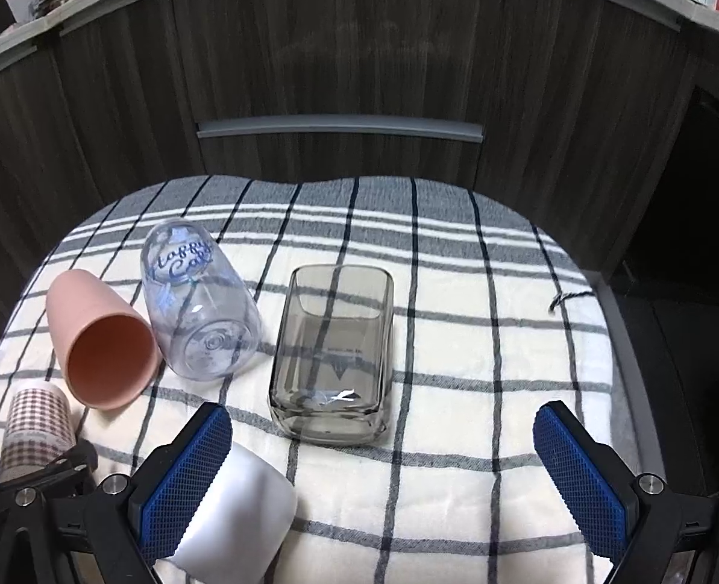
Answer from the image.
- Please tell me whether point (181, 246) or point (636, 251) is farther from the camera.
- Point (636, 251).
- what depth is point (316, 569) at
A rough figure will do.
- Approximately 6 inches.
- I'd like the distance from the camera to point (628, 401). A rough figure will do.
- Approximately 26 inches.
